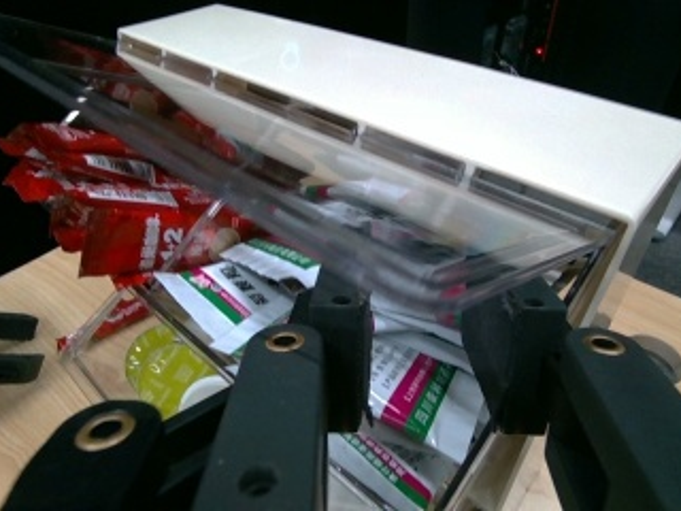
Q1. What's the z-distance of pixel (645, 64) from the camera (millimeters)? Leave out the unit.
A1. 1319

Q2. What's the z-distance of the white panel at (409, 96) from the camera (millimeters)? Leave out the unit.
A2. 169

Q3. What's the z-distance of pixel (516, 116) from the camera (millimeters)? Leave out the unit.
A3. 153

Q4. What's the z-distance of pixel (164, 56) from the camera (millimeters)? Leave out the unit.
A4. 229

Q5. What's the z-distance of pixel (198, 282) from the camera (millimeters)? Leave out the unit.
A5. 180

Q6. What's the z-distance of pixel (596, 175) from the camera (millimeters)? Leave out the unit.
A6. 123

